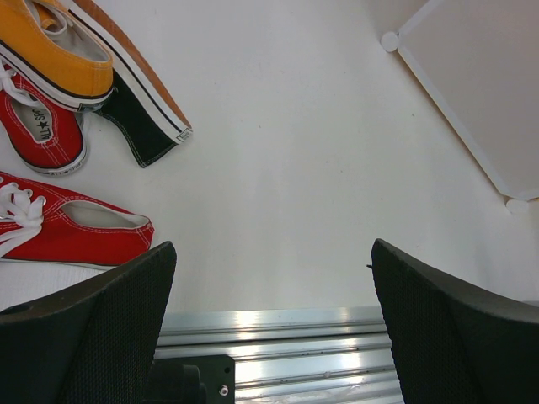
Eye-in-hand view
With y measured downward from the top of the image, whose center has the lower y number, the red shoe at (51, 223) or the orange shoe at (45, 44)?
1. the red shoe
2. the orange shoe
2. the orange shoe
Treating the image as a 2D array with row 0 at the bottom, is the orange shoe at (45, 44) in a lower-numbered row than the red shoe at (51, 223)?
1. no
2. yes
1. no
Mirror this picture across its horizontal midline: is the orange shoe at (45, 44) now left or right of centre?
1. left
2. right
1. left
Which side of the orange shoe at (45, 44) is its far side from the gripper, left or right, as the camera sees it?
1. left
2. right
1. left
